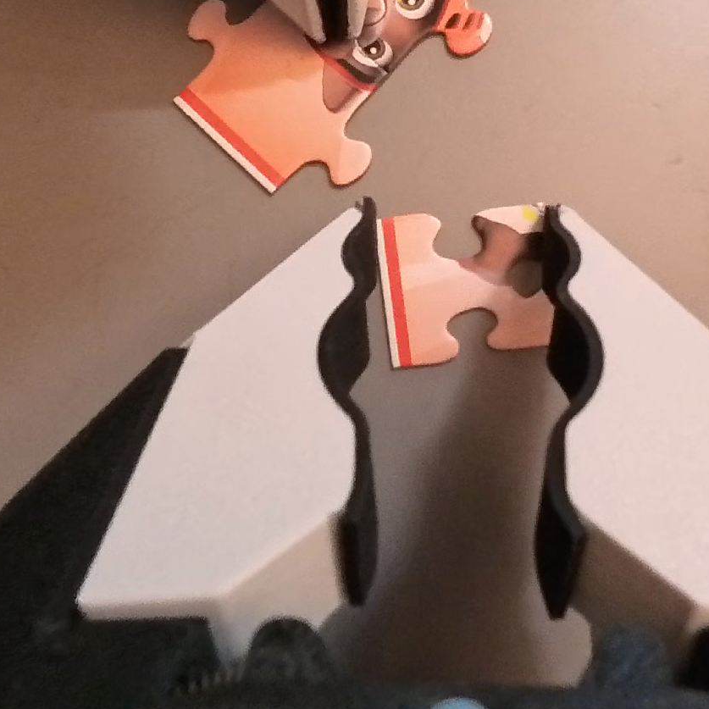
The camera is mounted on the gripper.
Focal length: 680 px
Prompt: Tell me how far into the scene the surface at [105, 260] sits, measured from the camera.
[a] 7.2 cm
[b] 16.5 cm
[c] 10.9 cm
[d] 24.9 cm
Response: b

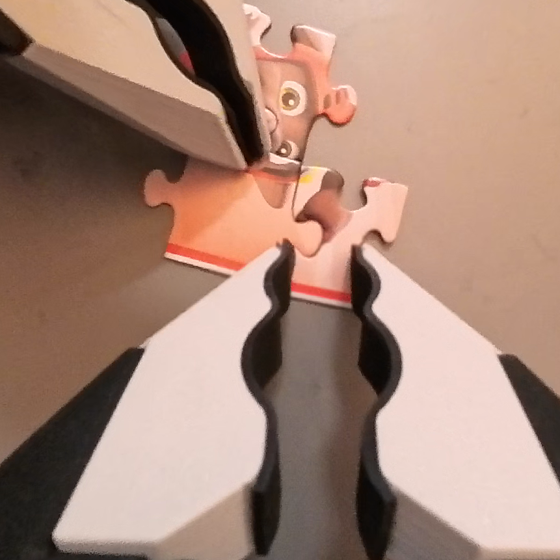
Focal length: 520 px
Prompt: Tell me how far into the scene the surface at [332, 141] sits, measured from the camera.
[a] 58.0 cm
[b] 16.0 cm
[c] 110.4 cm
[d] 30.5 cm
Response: b

